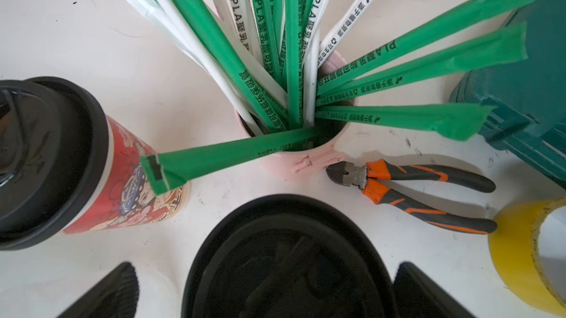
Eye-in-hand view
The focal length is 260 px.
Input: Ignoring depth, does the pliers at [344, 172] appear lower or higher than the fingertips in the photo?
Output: Higher.
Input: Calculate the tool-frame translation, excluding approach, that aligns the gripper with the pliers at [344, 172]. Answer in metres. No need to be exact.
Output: 0.08 m right, then 0.07 m down.
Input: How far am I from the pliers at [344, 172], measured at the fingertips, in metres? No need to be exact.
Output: 0.20 m.
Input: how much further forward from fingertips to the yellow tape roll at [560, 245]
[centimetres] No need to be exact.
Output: 11 cm.
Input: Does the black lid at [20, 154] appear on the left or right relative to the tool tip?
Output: Left.
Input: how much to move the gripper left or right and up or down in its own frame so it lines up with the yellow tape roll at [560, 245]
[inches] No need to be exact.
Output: 11 in right, then 4 in down.
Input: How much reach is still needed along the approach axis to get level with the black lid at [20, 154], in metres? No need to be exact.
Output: 0.05 m.
